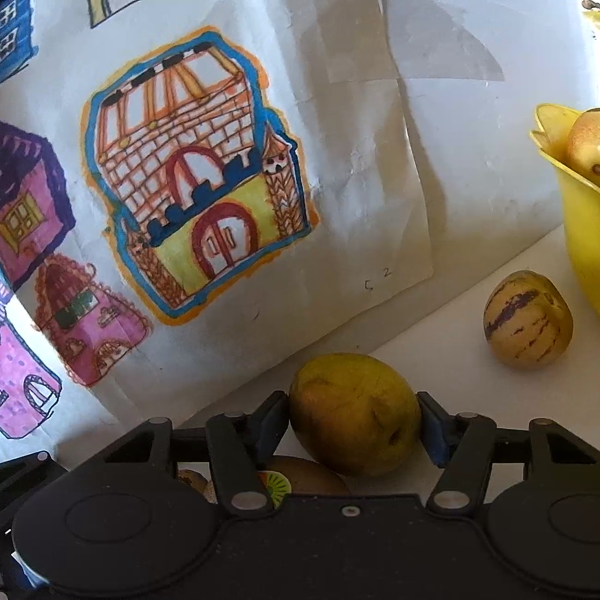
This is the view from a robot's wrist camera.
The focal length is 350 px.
**Question:** Grasp planning: width of the brownish-green fruit @ (356, 415)?
**Answer:** roughly 47 millimeters

**Question:** Say the depth of the brownish-green fruit @ (356, 415).
**Answer:** roughly 109 millimeters

